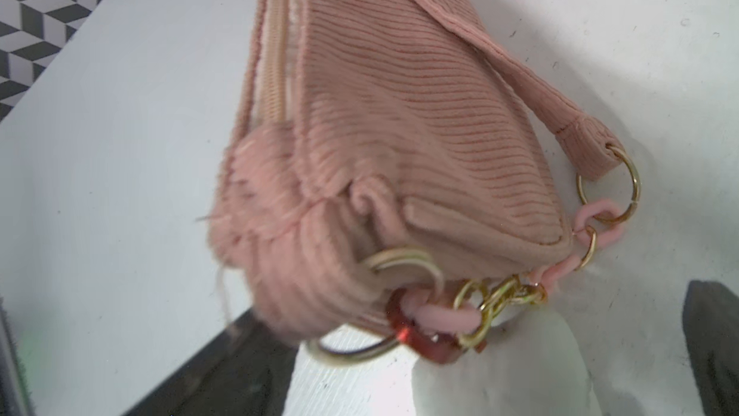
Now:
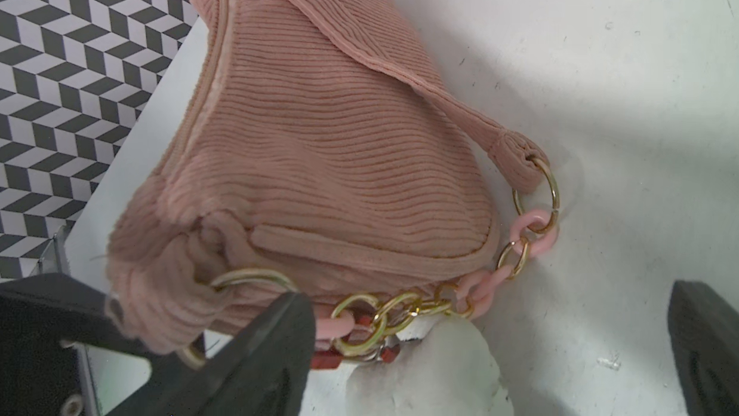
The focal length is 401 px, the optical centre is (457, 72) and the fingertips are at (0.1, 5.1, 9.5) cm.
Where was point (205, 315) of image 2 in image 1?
[364, 302]
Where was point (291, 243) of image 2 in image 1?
[439, 221]
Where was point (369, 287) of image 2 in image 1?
[487, 272]
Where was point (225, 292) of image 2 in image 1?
[382, 275]
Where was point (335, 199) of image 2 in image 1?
[456, 172]
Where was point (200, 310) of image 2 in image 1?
[361, 296]
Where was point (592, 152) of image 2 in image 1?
[664, 147]
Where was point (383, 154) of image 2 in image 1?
[472, 124]
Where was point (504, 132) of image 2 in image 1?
[584, 116]
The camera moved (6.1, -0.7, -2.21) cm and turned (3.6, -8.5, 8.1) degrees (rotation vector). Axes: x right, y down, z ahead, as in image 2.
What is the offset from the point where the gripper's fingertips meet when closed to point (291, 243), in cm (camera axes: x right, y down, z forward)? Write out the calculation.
Match in image 1: (439, 221)
Lens distortion: small
Without the rotation = (439, 221) rotated by (-3.6, 8.5, -8.1) degrees = (523, 249)
Parallax in x = 523 − 291 = 232 px
Pixels from centre = 523 − 457 = 66 px
Depth = (focal length × move right − pixels from centre × move ahead) ÷ parallax = (401 × 6.1 − 66 × (-2.21)) ÷ 232 = (2446.1 − (-145.86)) ÷ 232 = 2591.96 ÷ 232 = 11.2 cm
Right of the camera ≈ -4.7 cm
Down from the camera ≈ 4.5 cm
Offset = (right, down, depth) − fingertips = (-4.7, 4.5, 11.2) − (0.1, 5.1, 9.5) = (-4.8, -0.6, 1.7) cm
Between the fingers? no
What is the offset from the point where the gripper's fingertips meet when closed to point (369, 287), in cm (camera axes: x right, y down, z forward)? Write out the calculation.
Match in image 1: (487, 272)
Lens distortion: small
Without the rotation = (487, 272) rotated by (-3.6, 8.5, -8.1) degrees = (582, 300)
Parallax in x = 582 − 369 = 213 px
Pixels from centre = 582 − 457 = 125 px
Depth = (focal length × move right − pixels from centre × move ahead) ÷ parallax = (401 × 6.1 − 125 × (-2.21)) ÷ 213 = (2446.1 − (-276.25)) ÷ 213 = 2722.35 ÷ 213 = 12.8 cm
Right of the camera ≈ -2.9 cm
Down from the camera ≈ 6.4 cm
Offset = (right, down, depth) − fingertips = (-2.9, 6.4, 12.8) − (0.1, 5.1, 9.5) = (-3.0, 1.3, 3.3) cm
Between the fingers? no
